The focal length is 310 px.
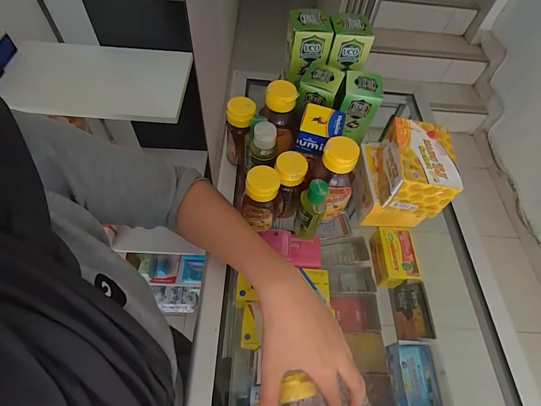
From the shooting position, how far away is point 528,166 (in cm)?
164.9

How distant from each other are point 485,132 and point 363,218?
1.94m

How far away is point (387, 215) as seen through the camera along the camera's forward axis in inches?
16.50

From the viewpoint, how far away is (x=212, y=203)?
1.244ft

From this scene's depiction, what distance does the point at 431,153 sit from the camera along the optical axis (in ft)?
1.22

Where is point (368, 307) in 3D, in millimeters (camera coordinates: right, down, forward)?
(267, 283, 840)

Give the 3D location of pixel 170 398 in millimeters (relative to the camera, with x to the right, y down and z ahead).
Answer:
(-94, 183, 288)

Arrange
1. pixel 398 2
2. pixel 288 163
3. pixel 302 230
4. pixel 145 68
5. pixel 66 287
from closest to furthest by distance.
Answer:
pixel 66 287, pixel 288 163, pixel 302 230, pixel 145 68, pixel 398 2

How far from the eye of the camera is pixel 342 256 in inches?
33.67

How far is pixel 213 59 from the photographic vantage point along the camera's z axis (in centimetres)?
134.1

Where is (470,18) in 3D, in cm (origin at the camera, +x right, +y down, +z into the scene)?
(122.6, -113.0, 189.1)

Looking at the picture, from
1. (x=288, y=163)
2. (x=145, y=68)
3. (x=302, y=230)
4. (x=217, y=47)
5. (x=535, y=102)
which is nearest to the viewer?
(x=288, y=163)

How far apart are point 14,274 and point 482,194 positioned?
2134 millimetres

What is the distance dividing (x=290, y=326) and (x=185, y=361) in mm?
339

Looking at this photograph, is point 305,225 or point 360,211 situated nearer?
point 305,225

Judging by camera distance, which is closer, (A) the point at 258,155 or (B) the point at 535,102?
(A) the point at 258,155

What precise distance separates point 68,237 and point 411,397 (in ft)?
1.83

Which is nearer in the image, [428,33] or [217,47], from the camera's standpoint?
[217,47]

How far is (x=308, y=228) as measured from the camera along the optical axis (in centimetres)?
40.0

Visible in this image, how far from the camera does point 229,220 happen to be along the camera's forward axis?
0.36 m

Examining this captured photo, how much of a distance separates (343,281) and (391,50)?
158.0cm

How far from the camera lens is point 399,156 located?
366 millimetres

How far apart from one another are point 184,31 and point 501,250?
71.71 inches
